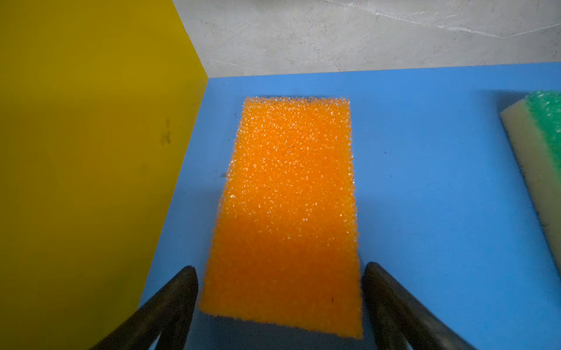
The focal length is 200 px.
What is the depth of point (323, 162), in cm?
10.8
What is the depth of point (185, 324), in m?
0.087
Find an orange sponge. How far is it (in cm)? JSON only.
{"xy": [288, 197], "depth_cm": 10.1}
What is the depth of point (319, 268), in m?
0.086
